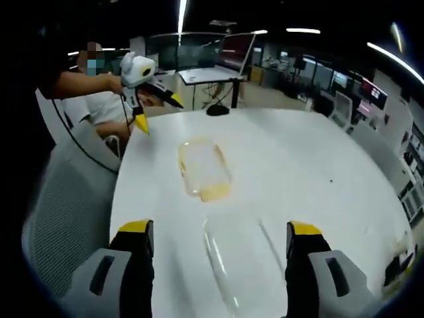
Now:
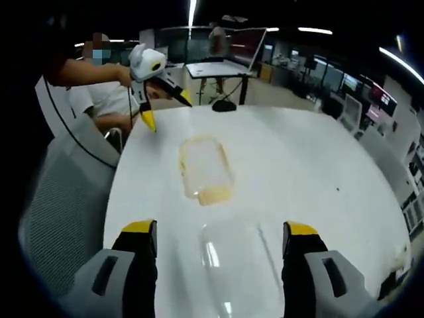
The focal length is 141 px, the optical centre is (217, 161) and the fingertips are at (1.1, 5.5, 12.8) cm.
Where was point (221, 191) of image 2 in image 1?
[220, 189]
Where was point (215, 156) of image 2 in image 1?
[212, 156]
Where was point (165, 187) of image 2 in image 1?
[166, 187]
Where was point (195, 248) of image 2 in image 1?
[197, 244]
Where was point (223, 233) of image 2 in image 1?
[225, 228]
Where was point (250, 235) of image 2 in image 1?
[251, 230]
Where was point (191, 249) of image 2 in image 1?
[193, 247]
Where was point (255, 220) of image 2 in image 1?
[255, 216]
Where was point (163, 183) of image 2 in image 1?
[165, 184]
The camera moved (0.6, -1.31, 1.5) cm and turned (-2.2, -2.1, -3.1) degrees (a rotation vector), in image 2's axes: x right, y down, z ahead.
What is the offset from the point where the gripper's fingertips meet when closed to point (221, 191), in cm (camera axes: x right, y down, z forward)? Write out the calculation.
Match in image 1: (220, 189)
Lens distortion: small
With the camera's turn undone = (220, 189) rotated by (2.2, 2.1, 3.1) degrees = (224, 184)
Disparity in y = 184 - 191 = -7 px, too small to triangulate
Depth ~ 27.2 cm
Right of the camera ~ 0.8 cm
Down from the camera ~ 6.0 cm
Offset = (right, down, depth) - fingertips = (0.8, 6.0, 27.2) - (1.1, 5.5, 12.8) = (-0.3, 0.5, 14.4) cm
Between the fingers? no
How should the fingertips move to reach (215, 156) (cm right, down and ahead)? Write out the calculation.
Match in image 1: (212, 156)
Lens distortion: small
With the camera's turn undone = (212, 156) rotated by (2.2, 2.1, 3.1) degrees = (218, 150)
Disparity in y = 150 - 156 = -6 px, too small to triangulate
Depth ~ 34.6 cm
Right of the camera = (x - centre x) * depth / focal length = (215 - 217) * 34.6 / 141 = -0.5 cm
Down from the camera = (y - centre y) * depth / focal length = (156 - 161) * 34.6 / 141 = -1.2 cm
Offset = (right, down, depth) - fingertips = (-0.5, -1.2, 34.6) - (1.1, 5.5, 12.8) = (-1.6, -6.7, 21.8) cm
Between the fingers? no
